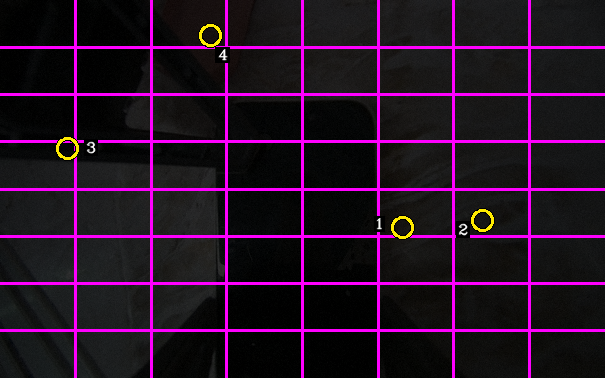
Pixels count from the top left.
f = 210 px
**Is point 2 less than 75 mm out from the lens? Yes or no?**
No.

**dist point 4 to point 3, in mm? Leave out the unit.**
134

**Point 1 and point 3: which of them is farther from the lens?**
point 1

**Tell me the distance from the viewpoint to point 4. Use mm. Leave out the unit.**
157

